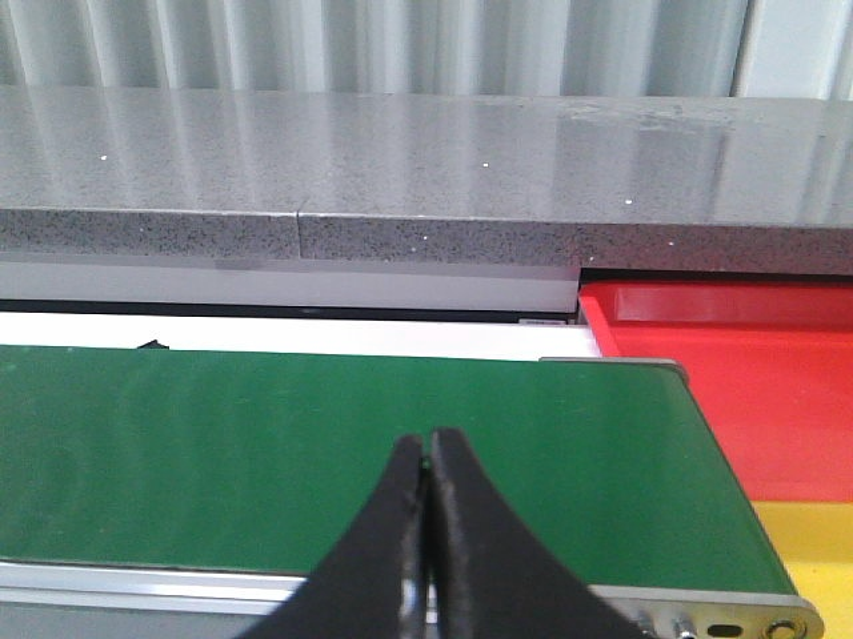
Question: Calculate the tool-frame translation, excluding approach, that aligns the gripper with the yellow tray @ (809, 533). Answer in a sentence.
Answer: You'd move 18.2 centimeters right and 14.4 centimeters down.

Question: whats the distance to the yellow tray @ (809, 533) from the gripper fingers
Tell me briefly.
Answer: 28.4 centimeters.

